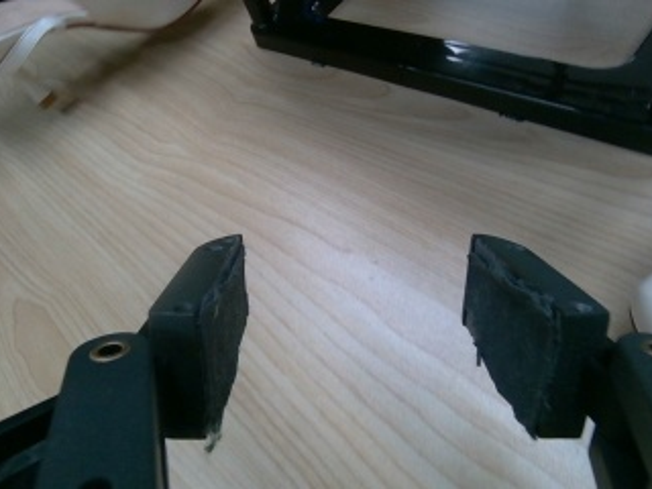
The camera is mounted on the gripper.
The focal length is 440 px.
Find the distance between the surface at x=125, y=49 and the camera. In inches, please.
Around 14.9 in.
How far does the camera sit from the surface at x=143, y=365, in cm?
It's about 6.5 cm away.
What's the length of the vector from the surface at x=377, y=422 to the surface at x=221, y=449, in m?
roughly 0.062 m
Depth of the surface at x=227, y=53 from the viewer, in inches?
Somewhere near 12.7 in.
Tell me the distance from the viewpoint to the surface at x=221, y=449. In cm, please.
That's 16.8 cm.
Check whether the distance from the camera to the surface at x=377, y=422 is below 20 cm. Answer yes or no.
Yes.
